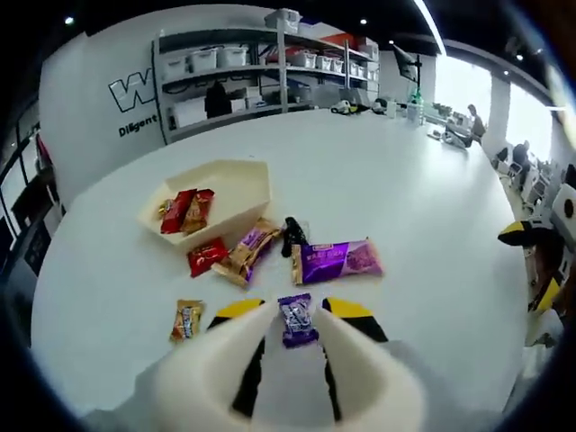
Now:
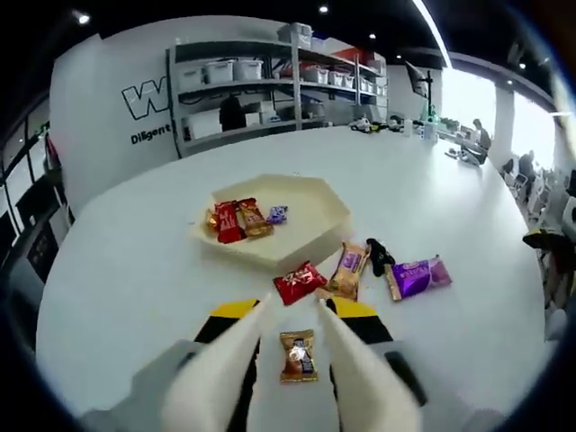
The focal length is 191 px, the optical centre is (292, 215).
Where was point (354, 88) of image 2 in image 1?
[343, 72]
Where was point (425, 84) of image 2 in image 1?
[414, 68]
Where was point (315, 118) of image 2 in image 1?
[302, 102]
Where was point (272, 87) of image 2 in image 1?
[258, 73]
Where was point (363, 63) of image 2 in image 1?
[353, 48]
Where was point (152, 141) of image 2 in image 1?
[139, 132]
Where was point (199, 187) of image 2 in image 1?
[164, 175]
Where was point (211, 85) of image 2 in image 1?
[194, 74]
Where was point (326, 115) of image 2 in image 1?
[313, 99]
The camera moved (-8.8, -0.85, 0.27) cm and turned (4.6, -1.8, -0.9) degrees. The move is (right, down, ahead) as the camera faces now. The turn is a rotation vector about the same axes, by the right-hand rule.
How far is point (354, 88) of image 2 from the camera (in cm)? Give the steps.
Same point in image 1: (343, 72)
Lens distortion: too large to triangulate
Estimated depth ≈ 266.6 cm
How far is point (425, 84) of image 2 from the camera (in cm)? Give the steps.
Same point in image 1: (414, 68)
Lens distortion: too large to triangulate
Estimated depth ≈ 126.2 cm
